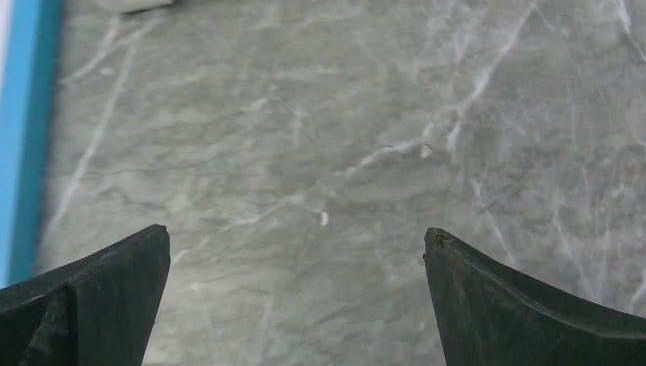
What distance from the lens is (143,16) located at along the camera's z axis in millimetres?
295

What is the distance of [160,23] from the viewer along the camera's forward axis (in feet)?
0.96

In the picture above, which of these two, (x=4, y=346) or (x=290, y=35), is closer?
(x=4, y=346)

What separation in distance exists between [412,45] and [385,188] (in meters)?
0.10

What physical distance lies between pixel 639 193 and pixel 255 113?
0.763 feet

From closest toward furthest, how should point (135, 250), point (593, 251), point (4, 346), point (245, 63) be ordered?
point (4, 346) < point (135, 250) < point (593, 251) < point (245, 63)

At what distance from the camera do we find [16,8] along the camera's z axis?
0.915ft

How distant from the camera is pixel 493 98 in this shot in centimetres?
27.2

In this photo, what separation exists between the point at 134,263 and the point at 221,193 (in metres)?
0.14

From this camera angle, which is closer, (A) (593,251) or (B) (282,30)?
(A) (593,251)

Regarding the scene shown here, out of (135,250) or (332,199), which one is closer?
(135,250)

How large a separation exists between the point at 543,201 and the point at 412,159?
7.9 cm

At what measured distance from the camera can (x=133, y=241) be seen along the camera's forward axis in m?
0.12

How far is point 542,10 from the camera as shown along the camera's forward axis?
28.7 centimetres

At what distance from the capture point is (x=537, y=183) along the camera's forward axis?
25.7 centimetres

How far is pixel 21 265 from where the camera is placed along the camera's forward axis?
243mm

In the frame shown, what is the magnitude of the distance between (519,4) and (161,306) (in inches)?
11.60

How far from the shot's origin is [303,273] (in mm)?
247

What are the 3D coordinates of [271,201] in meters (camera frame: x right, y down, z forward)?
(-0.031, 0.011, 0.258)

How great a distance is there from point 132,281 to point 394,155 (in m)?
0.18

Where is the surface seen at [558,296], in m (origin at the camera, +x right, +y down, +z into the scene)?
(0.048, 0.023, 0.090)

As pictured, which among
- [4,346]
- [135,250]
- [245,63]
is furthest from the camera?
[245,63]

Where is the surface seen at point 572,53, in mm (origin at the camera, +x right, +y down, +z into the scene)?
(159, -82, 278)
